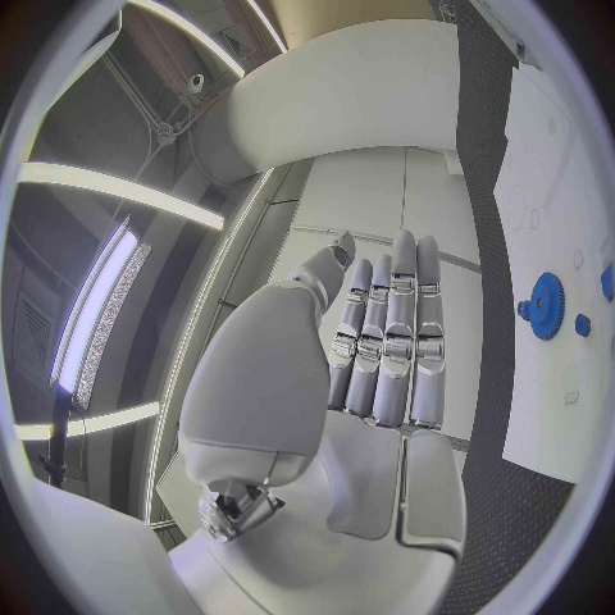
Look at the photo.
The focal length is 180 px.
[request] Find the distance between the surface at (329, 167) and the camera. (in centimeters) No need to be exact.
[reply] 142 centimetres
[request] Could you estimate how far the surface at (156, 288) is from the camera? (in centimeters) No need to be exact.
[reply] 109 centimetres
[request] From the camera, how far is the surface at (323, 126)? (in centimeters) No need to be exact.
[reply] 96 centimetres
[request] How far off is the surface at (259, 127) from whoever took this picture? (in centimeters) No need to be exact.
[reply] 102 centimetres
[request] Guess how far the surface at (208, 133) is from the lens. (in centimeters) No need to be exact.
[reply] 105 centimetres
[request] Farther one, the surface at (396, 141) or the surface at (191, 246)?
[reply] the surface at (191, 246)
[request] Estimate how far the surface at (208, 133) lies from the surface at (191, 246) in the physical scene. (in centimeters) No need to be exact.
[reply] 82 centimetres
